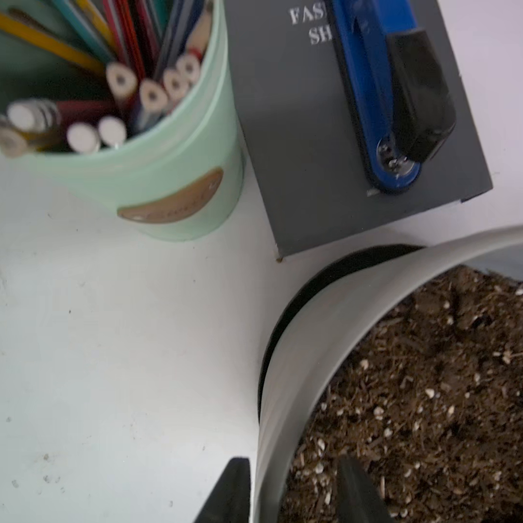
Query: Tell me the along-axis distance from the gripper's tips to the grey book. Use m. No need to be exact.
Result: 0.17 metres
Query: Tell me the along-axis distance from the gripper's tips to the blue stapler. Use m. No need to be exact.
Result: 0.17 metres
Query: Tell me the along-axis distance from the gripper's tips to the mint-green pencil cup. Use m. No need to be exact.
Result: 0.09 metres
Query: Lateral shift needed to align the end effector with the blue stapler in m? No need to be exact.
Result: Right: 0.06 metres
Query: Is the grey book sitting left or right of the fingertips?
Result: Right
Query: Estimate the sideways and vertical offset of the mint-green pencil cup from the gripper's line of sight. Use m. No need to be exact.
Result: Left: 0.06 metres, then up: 0.06 metres
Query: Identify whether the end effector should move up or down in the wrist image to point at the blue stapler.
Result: Up
